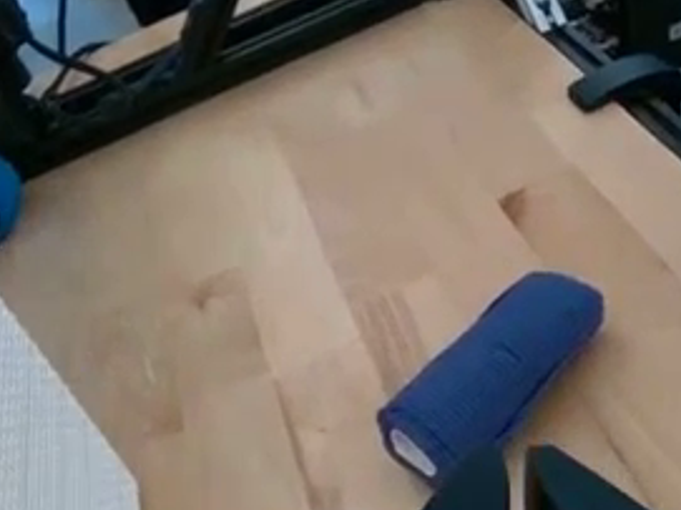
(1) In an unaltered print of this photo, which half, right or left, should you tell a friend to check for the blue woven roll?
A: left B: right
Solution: B
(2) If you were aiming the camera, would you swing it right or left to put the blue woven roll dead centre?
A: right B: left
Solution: A
